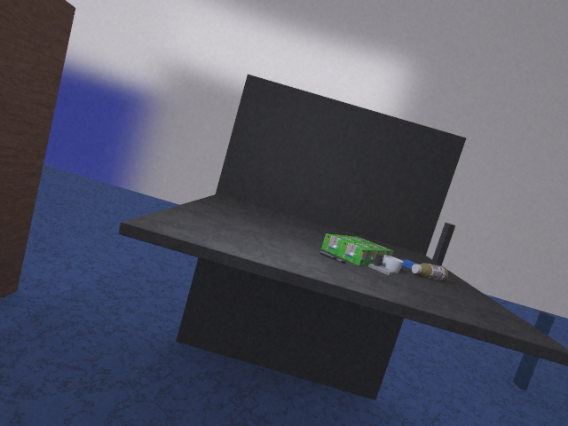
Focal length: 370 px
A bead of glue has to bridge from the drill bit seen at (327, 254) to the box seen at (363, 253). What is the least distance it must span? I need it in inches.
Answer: 1.9 in
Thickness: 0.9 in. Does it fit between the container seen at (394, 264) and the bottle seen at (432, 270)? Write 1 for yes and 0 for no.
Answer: 1
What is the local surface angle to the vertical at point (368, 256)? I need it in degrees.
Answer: 0°
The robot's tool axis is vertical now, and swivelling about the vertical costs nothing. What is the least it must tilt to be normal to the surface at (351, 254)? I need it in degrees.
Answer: 90°
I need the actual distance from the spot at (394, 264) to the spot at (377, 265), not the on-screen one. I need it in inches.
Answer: 2.3 in
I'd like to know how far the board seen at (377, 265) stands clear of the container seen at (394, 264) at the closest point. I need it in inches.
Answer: 0.5 in
